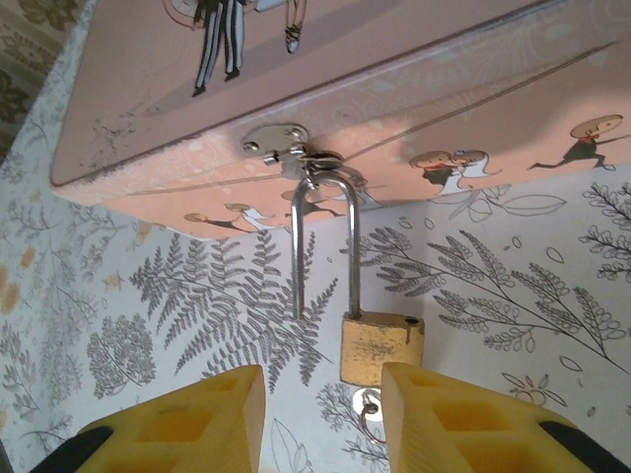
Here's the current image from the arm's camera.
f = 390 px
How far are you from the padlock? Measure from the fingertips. 1.8 inches
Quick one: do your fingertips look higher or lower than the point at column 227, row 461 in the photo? higher
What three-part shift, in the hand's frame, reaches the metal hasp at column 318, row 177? 0.0 inches to the left / 1.4 inches up / 2.2 inches forward
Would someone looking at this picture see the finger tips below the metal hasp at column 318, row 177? yes
